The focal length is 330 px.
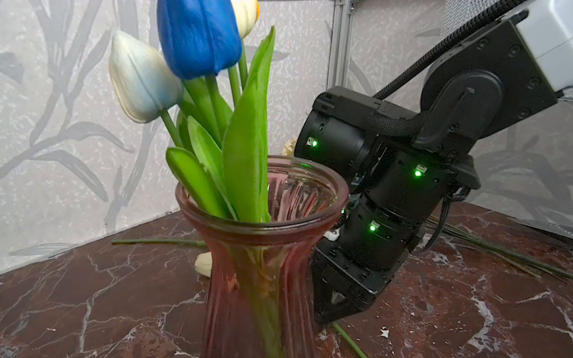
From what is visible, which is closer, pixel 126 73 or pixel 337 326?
pixel 126 73

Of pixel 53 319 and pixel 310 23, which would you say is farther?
pixel 310 23

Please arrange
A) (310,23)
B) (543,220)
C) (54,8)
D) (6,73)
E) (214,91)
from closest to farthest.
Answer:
(214,91) < (6,73) < (54,8) < (543,220) < (310,23)

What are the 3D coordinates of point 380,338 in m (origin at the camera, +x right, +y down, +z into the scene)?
(0.099, 0.167, 0.393)

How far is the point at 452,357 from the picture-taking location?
0.38 m

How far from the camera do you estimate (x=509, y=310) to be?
457 millimetres

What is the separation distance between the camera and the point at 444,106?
257 millimetres

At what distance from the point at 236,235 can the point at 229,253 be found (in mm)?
20

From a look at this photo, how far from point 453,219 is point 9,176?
2.409 ft

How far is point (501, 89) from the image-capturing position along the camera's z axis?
24.6 cm

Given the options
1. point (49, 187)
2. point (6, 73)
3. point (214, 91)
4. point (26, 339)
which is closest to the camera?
point (214, 91)

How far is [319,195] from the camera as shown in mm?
218

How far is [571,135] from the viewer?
0.67 m

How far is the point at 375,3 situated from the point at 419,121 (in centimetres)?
63.7

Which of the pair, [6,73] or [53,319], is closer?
[53,319]

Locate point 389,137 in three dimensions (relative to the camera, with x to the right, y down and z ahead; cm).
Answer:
(8.1, -3.1, 30.5)

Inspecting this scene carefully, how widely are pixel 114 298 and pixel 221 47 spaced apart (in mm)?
386

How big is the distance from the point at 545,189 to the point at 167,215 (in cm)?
67.6

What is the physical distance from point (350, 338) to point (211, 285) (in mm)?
232

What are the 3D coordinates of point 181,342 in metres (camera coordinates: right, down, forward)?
(-0.117, 0.171, 0.348)

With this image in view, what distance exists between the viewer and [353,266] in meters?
0.33

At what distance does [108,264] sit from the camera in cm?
45.4

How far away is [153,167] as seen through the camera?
605mm
